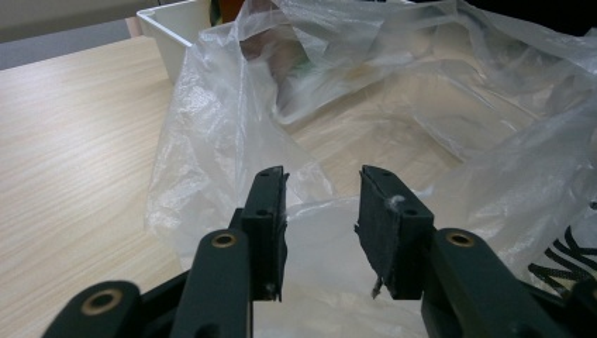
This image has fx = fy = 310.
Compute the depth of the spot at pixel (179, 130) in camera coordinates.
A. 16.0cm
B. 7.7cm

A.

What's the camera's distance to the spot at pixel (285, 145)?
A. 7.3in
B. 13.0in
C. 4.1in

A.

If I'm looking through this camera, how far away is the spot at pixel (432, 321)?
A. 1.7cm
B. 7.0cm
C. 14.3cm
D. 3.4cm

B.

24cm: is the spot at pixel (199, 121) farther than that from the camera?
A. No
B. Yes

A.

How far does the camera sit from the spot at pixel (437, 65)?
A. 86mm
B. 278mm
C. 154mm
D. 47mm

B.

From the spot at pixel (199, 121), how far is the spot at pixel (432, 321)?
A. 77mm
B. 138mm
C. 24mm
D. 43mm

B.

